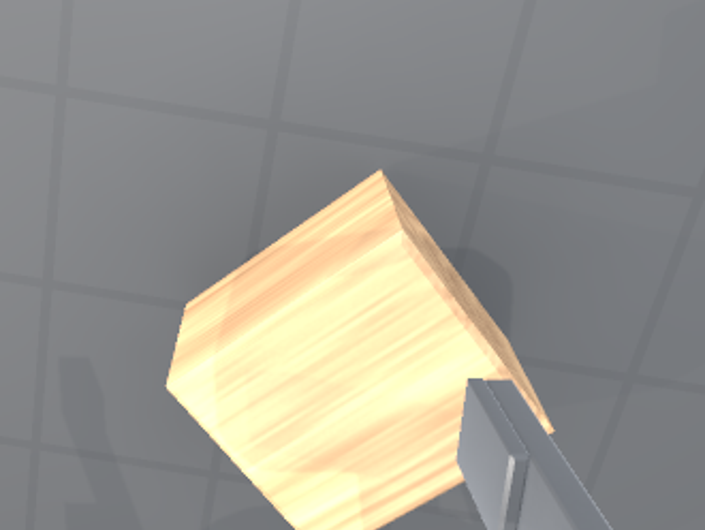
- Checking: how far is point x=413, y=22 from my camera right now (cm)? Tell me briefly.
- 14.6 cm from the camera.
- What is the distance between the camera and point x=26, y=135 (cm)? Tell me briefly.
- 14.9 cm, roughly.
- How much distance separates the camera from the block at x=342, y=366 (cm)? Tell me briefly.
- Somewhere near 13.4 cm.
